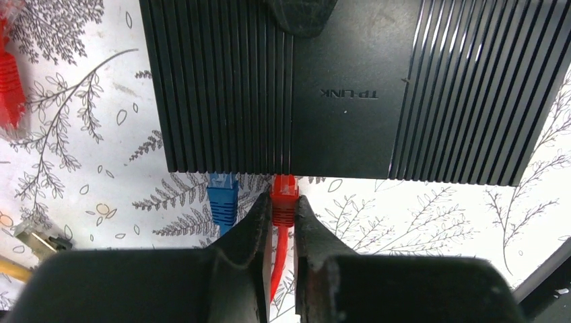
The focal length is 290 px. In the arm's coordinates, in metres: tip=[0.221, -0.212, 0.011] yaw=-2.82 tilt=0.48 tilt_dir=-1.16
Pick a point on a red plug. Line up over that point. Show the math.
Red plug: at (17, 97)
Spot straight below the gripper: (283, 198)
Gap right in the image ≈ -0.117 m
Gap up in the image ≈ 0.053 m
Image right, in the arm's axes = (cos(yaw), sin(yaw)) = (cos(-2.82), sin(-2.82)) = (-0.949, -0.316)
Image up, in the arm's axes = (-sin(yaw), cos(yaw)) = (0.316, -0.949)
Move = gap right × image right + gap up × image up = -0.117 × (-0.949, -0.316) + 0.053 × (0.316, -0.949) = (0.128, -0.013) m
Goal = tip + move = (0.221, -0.212) + (0.128, -0.013) = (0.349, -0.225) m
Length of the move = √(0.128² + (-0.013)²) = 0.129 m
Lined up already (within 0.02 m)? 0.129 ≥ 0.02, so no
